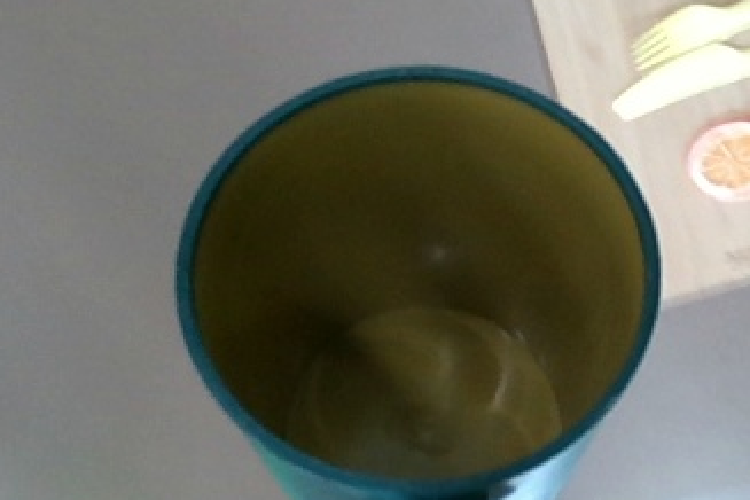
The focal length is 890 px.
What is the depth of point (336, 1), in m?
0.491
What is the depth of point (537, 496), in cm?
14.6
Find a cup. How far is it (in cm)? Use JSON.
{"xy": [416, 278], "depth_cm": 20.0}
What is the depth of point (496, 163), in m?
0.169
